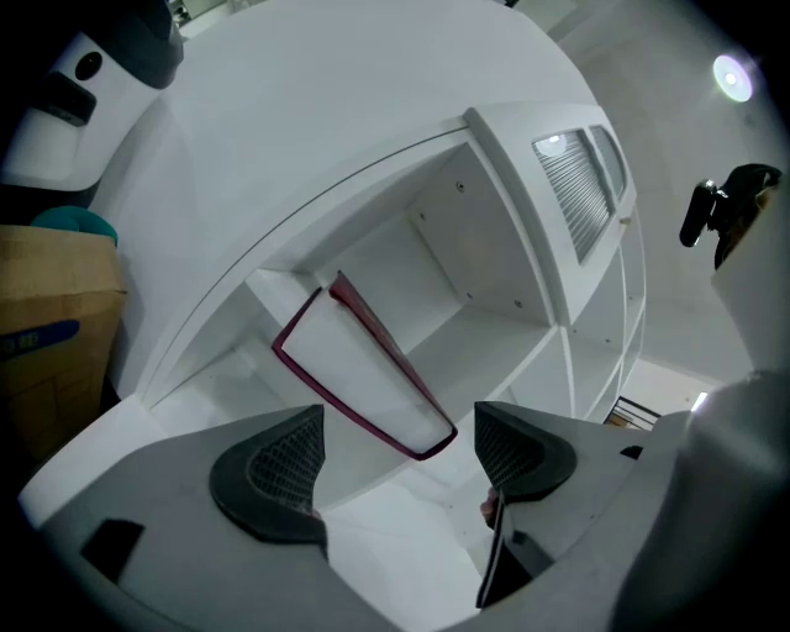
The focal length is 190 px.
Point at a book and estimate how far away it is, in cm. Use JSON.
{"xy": [361, 370], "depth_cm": 10.2}
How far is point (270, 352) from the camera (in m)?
0.341
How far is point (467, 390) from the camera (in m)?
0.233
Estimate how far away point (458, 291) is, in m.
0.414
